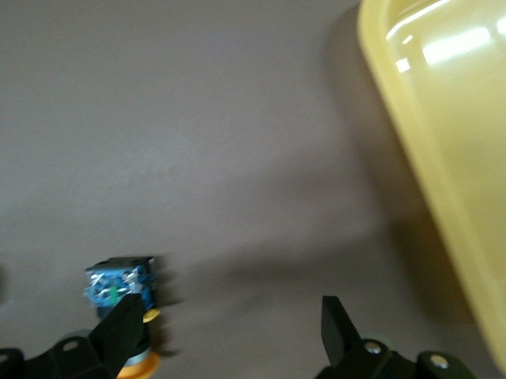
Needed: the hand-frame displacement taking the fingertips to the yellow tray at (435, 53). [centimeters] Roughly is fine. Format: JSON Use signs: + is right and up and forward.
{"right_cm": 12, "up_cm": 14, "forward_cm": 4}
